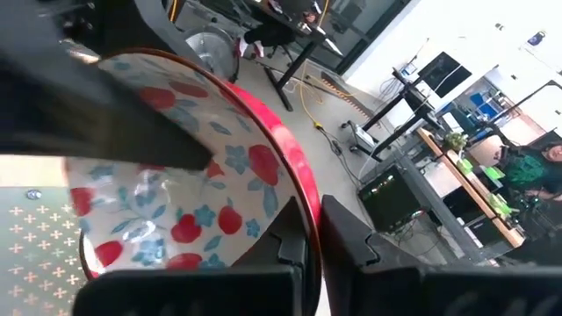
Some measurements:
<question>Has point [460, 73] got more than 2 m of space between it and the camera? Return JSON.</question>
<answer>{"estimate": true}</answer>
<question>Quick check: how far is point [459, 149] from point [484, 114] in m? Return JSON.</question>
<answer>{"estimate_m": 1.88}</answer>
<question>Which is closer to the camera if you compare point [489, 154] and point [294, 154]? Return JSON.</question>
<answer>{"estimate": "point [294, 154]"}</answer>
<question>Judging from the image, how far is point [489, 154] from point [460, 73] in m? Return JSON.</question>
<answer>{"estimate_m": 0.90}</answer>
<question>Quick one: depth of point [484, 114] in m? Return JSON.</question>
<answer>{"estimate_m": 4.06}</answer>
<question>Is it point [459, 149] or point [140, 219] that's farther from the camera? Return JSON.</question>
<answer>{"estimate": "point [459, 149]"}</answer>
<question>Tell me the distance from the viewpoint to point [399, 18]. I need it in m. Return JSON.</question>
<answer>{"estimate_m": 4.68}</answer>
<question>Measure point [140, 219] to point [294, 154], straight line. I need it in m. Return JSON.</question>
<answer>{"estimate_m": 0.11}</answer>
